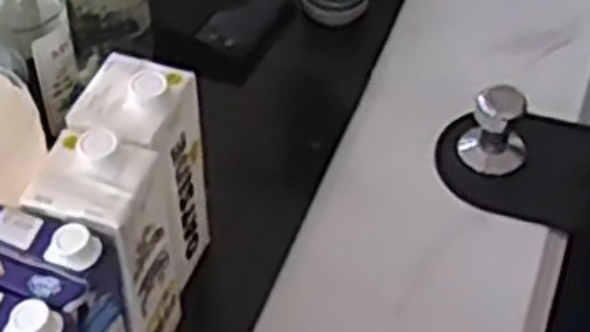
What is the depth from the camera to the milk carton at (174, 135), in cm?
80.4
